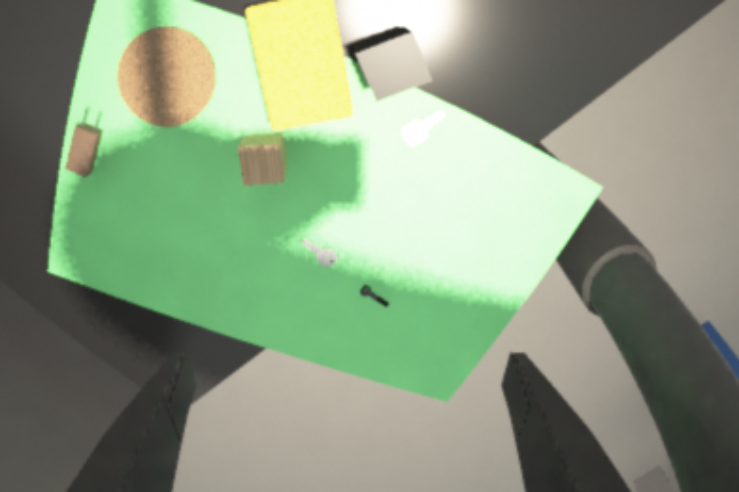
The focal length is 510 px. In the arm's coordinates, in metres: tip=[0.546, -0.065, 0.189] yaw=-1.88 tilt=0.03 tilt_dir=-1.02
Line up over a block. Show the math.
Block: at (393, 63)
Going straight down, the gripper lands at: (341, 123)
Gap right in the image ≈ 0.035 m
Gap up in the image ≈ 0.058 m
Image right, in the arm's axes = (cos(yaw), sin(yaw)) = (cos(-1.88), sin(-1.88)) = (-0.304, -0.953)
Image up, in the arm's axes = (-sin(yaw), cos(yaw)) = (0.953, -0.304)
Move = gap right · image right + gap up · image up = 0.035 · (-0.304, -0.953) + 0.058 · (0.953, -0.304) = (0.045, -0.051) m
Goal = tip + move = (0.546, -0.065) + (0.045, -0.051) = (0.591, -0.116) m
Distance to move = √(0.045² + (-0.051)²) = 0.068 m
Lined up before the move (within 0.02 m)? 0.068 ≥ 0.02, so no
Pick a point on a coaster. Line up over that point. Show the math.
Coaster: at (166, 76)
Going straight down, the gripper lands at: (341, 123)
Gap right in the image ≈ -0.140 m
Gap up in the image ≈ 0.048 m
Image right, in the arm's axes = (cos(yaw), sin(yaw)) = (cos(-1.88), sin(-1.88)) = (-0.304, -0.953)
Image up, in the arm's axes = (-sin(yaw), cos(yaw)) = (0.953, -0.304)
Move = gap right · image right + gap up · image up = -0.140 · (-0.304, -0.953) + 0.048 · (0.953, -0.304) = (0.088, 0.119) m
Goal = tip + move = (0.546, -0.065) + (0.088, 0.119) = (0.634, 0.054) m
Distance to move = √(0.088² + 0.119²) = 0.148 m
Lined up before the move (within 0.02 m)? 0.148 ≥ 0.02, so no
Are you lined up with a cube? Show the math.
Cube: at (262, 159)
Going straight down, the gripper lands at: (341, 123)
Gap right in the image ≈ -0.061 m
Gap up in the image ≈ -0.019 m
Image right, in the arm's axes = (cos(yaw), sin(yaw)) = (cos(-1.88), sin(-1.88)) = (-0.304, -0.953)
Image up, in the arm's axes = (-sin(yaw), cos(yaw)) = (0.953, -0.304)
Move = gap right · image right + gap up · image up = -0.061 · (-0.304, -0.953) + (-0.019) · (0.953, -0.304) = (0.000, 0.064) m
Goal = tip + move = (0.546, -0.065) + (0.000, 0.064) = (0.546, -0.001) m
Distance to move = √(0.000² + 0.064²) = 0.064 m
Lined up (within 0.02 m)? 0.064 ≥ 0.02, so no
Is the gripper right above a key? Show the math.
Key: at (419, 129)
Going straight down, the gripper lands at: (341, 123)
Gap right in the image ≈ 0.064 m
Gap up in the image ≈ -0.004 m
Image right, in the arm's axes = (cos(yaw), sin(yaw)) = (cos(-1.88), sin(-1.88)) = (-0.304, -0.953)
Image up, in the arm's axes = (-sin(yaw), cos(yaw)) = (0.953, -0.304)
Move = gap right · image right + gap up · image up = 0.064 · (-0.304, -0.953) + (-0.004) · (0.953, -0.304) = (-0.023, -0.060) m
Goal = tip + move = (0.546, -0.065) + (-0.023, -0.060) = (0.523, -0.125) m
Distance to move = √((-0.023)² + (-0.060)²) = 0.064 m
Lined up (within 0.02 m)? 0.064 ≥ 0.02, so no
